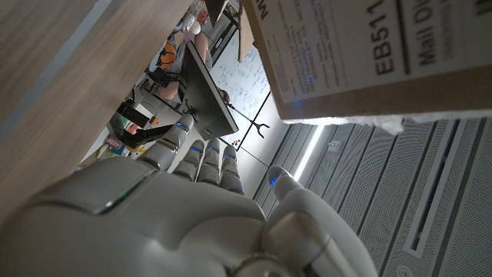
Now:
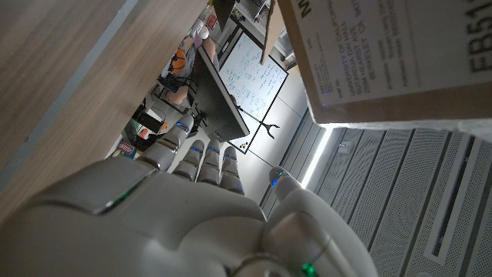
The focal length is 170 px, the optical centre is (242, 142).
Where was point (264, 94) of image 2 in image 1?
[257, 92]
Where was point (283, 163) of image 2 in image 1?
[274, 161]
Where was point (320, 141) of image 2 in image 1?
[311, 140]
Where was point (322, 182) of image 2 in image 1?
[311, 181]
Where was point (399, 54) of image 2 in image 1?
[331, 56]
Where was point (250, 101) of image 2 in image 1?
[242, 99]
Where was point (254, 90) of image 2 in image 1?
[247, 87]
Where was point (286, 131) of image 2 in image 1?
[277, 131]
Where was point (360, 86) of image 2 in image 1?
[307, 85]
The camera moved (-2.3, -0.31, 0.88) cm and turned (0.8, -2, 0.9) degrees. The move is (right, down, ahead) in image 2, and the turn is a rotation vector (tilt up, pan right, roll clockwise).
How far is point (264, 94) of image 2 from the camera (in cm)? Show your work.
Same point in image 1: (257, 92)
Lens distortion: small
Corrected for the turn = (257, 92) rotated by (-0.8, 2, -0.9) degrees = (262, 94)
Disparity in x = 262 - 264 = -2 px, too small to triangulate
Depth: about 221.9 cm
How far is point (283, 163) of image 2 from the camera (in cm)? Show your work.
Same point in image 1: (274, 161)
Lens distortion: small
Corrected for the turn = (274, 161) rotated by (-0.8, 2, -0.9) degrees = (281, 163)
Disparity in x = 281 - 283 = -2 px, too small to triangulate
Depth: about 249.0 cm
